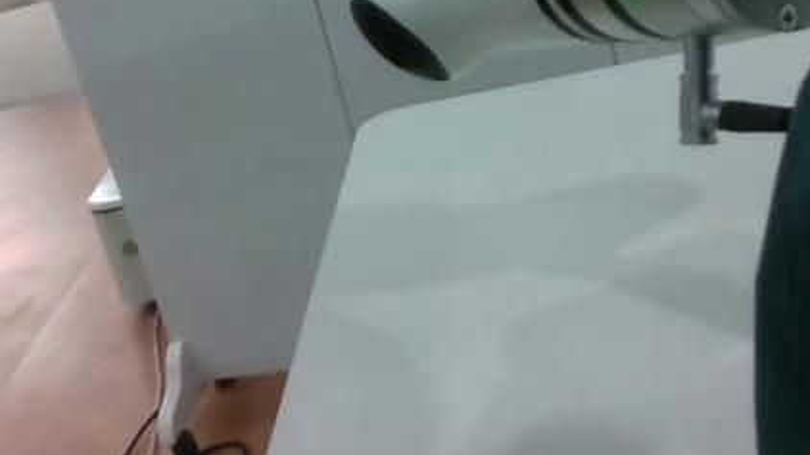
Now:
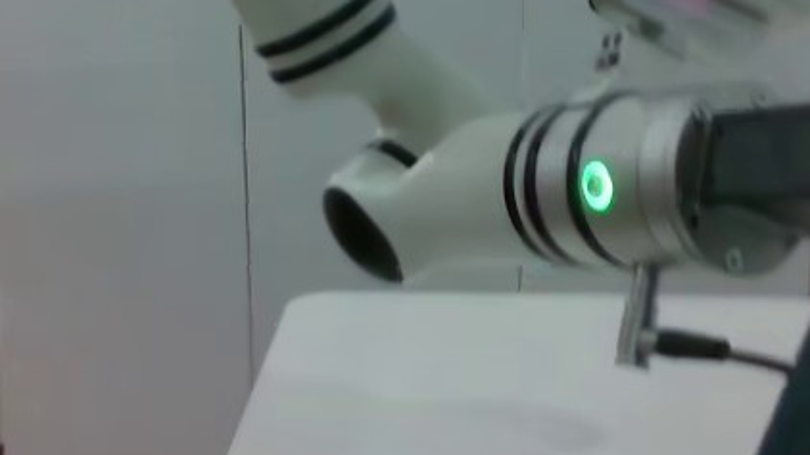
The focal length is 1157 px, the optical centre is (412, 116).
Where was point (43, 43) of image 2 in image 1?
out of view
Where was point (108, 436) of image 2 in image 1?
[249, 276]
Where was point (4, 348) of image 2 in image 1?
[130, 213]
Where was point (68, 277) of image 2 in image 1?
[173, 137]
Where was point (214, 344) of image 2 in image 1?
[326, 173]
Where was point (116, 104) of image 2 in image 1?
out of view
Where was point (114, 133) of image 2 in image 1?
out of view
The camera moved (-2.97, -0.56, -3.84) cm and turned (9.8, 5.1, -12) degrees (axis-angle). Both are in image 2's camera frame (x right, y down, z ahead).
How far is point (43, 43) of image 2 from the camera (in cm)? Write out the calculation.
In image 1: out of view, so can't triangulate
Estimated depth ≈ 156.2 cm
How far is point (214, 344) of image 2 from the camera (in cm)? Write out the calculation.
In image 1: (326, 173)
Lens distortion: small
Corrected for the turn = (326, 173) rotated by (-9.8, -5.1, 12) degrees = (187, 344)
Disparity in x = 187 - 214 = -27 px
Pixels from centre = 187 - 412 = -225 px
Depth = (focal length × move right - pixels from centre × move ahead) / disparity = (1157 × (-2.97) - (-225) × (-3.84)) / (-27) = (-3436.29 - 864) / (-27) = -4300.29 / (-27) = 159.3 cm
